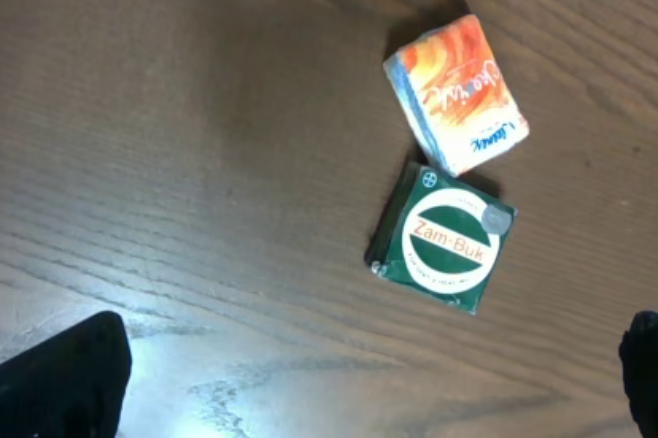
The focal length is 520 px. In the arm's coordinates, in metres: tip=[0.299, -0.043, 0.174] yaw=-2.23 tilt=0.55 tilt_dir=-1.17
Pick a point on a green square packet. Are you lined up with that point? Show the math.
Green square packet: at (447, 224)
Spot straight below the gripper: (267, 230)
Error right in the image ≈ 0.090 m
Error up in the image ≈ 0.004 m
Image right, in the arm's axes = (cos(yaw), sin(yaw)) = (cos(-2.23), sin(-2.23)) = (-0.612, -0.790)
Image up, in the arm's axes = (-sin(yaw), cos(yaw)) = (0.790, -0.612)
Move = error right × image right + error up × image up = 0.090 × (-0.612, -0.790) + 0.004 × (0.790, -0.612) = (-0.052, -0.074) m
Target = tip + move = (0.299, -0.043) + (-0.052, -0.074) = (0.247, -0.117) m
Length of the move = √((-0.052)² + (-0.074)²) = 0.090 m
Lined up (within 0.02 m)? 0.090 ≥ 0.02, so no
